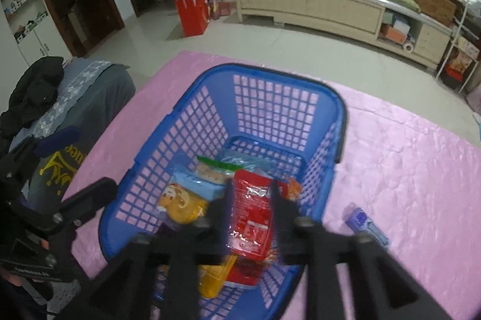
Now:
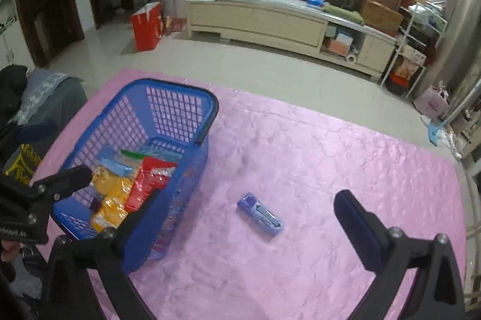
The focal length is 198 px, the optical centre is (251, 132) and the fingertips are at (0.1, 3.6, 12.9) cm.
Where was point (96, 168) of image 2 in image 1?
[168, 188]
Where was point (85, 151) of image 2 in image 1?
[151, 164]
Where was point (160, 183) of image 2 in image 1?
[260, 207]
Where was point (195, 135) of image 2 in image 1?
[324, 148]
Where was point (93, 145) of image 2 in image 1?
[162, 155]
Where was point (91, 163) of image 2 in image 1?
[159, 178]
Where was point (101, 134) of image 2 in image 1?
[173, 139]
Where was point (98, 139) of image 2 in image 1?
[169, 146]
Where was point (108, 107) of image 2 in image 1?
[182, 102]
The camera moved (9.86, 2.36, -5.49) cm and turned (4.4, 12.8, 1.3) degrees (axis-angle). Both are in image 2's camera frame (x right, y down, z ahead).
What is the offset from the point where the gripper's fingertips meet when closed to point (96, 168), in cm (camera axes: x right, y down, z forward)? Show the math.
In image 1: (168, 188)
Lens distortion: too large to triangulate
Depth by eye ≈ 22.2 cm
Right of the camera ≈ -23.0 cm
Down from the camera ≈ 5.4 cm
Offset = (right, down, depth) - fingertips = (-23.0, 5.4, 22.2) - (0.1, 3.6, 12.9) = (-23.1, 1.8, 9.3) cm
If I closed now, would that point be between the fingertips? no
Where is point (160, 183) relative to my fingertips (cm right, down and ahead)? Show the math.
In image 1: (260, 207)
Lens distortion: too large to triangulate
Depth by eye ≈ 24.4 cm
Right of the camera ≈ -12.5 cm
Down from the camera ≈ 6.9 cm
Offset = (right, down, depth) - fingertips = (-12.5, 6.9, 24.4) - (0.1, 3.6, 12.9) = (-12.6, 3.3, 11.5) cm
If I closed now, would that point be between the fingertips? no
